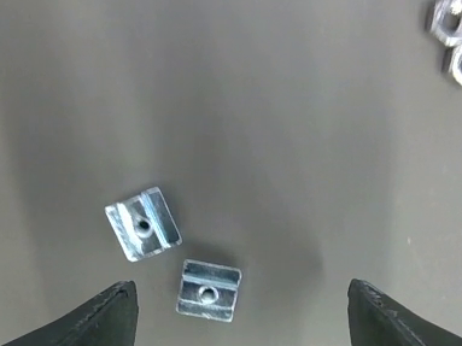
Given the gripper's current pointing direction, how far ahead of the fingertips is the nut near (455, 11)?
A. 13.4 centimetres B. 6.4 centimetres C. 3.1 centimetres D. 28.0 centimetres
B
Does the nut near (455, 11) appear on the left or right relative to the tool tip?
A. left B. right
B
